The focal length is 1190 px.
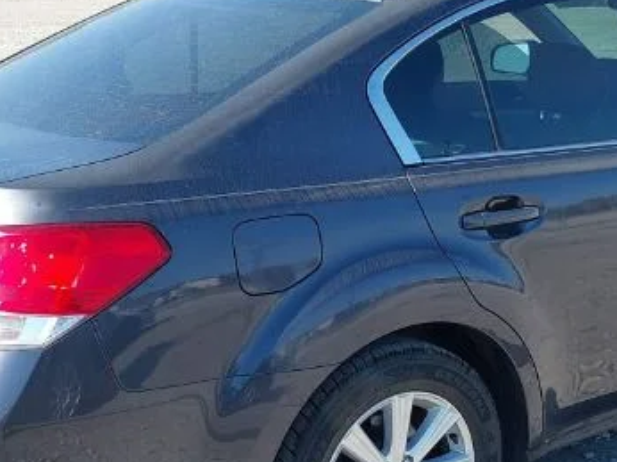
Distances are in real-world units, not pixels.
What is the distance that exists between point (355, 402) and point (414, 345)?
237 millimetres

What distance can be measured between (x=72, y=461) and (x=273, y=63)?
43.5 inches

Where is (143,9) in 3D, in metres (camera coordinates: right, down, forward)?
(-0.52, -0.70, 3.88)

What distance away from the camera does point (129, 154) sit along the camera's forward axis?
278 centimetres

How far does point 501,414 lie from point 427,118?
89 centimetres

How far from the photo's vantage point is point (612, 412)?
3542mm

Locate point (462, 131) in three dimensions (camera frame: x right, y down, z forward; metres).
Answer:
(0.42, -0.27, 3.19)

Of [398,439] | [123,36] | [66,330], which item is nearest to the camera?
[66,330]

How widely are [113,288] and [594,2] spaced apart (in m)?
1.84

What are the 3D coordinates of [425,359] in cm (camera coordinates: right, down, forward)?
(30, 33, 303)

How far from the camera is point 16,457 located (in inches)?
101

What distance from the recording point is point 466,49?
326 cm

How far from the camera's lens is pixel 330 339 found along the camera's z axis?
9.25 feet

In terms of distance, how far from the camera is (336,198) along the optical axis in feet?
9.45

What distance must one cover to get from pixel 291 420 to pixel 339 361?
179 millimetres

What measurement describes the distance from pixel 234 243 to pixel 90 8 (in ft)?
76.5

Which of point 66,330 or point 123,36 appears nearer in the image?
point 66,330

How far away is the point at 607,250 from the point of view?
3.38 m

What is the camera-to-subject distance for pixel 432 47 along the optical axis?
10.5ft

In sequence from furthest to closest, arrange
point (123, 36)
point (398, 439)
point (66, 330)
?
point (123, 36)
point (398, 439)
point (66, 330)

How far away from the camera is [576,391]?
11.2 feet

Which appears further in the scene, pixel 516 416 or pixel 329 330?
pixel 516 416
